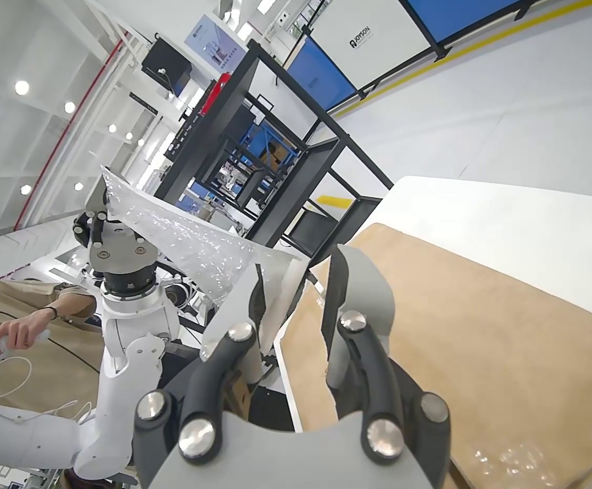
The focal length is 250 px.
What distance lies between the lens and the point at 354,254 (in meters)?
0.106

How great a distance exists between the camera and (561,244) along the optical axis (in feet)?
0.938

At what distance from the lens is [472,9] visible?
1.490m

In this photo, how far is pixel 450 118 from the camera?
1.537 meters

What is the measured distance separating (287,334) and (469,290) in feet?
0.864

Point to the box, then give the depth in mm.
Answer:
[473,345], 166 mm

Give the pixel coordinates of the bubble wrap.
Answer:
[195,240]

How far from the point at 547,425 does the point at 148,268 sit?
1.270ft

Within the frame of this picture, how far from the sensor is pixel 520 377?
0.134m

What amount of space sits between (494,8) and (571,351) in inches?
89.37

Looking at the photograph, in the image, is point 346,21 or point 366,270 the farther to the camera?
point 346,21

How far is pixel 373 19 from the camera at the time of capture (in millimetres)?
2036

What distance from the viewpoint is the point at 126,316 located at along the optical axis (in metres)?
0.328

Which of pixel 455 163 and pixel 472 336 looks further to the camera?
pixel 455 163

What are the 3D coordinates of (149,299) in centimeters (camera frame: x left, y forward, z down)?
(19.6, 33.8, 7.6)

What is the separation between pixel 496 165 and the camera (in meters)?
1.101

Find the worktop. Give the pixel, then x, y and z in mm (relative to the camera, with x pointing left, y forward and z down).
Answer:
(499, 207), at (-330, 388, -58)

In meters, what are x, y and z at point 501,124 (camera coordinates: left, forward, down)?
(-1.040, 1.194, -0.607)

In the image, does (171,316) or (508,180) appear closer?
(171,316)

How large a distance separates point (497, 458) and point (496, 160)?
1390 millimetres
